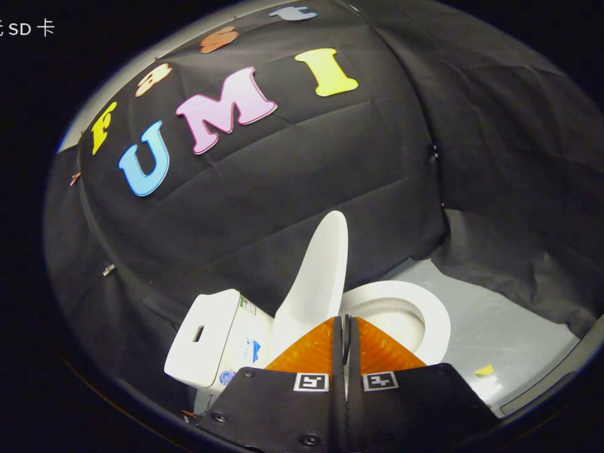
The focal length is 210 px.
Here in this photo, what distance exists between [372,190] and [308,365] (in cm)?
77.7

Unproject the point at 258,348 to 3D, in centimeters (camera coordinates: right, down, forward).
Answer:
(-13.2, 35.6, 44.0)

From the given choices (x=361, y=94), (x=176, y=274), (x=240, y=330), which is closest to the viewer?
(x=240, y=330)

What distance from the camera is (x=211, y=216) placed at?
79.4cm

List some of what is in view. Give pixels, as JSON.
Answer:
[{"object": "seat", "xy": [434, 321]}]

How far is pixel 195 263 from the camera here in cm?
87.6

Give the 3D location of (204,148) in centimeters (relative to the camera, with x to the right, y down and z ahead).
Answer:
(-39.6, -34.2, 69.1)

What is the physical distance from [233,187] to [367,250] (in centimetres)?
63.5

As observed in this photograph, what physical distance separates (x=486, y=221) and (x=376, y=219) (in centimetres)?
51.8

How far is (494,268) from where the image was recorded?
589 millimetres

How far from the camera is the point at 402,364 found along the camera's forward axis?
2.61 inches

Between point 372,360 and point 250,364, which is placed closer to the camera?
point 372,360

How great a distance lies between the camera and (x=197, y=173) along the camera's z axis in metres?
0.727

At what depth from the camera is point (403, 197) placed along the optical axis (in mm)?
780

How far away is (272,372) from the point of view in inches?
2.53

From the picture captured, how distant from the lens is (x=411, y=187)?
76.3cm

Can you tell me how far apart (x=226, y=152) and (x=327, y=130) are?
15.07 inches
